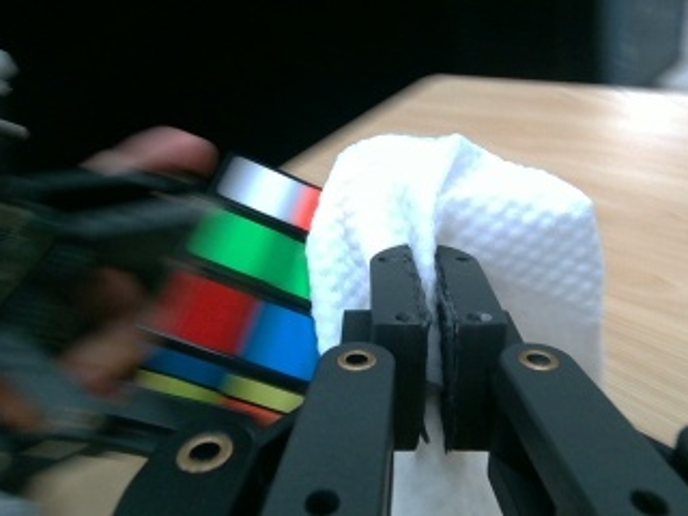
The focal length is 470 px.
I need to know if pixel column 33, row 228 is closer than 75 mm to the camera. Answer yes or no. No.
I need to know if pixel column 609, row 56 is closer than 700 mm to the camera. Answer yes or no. No.
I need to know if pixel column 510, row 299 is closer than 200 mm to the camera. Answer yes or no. Yes.
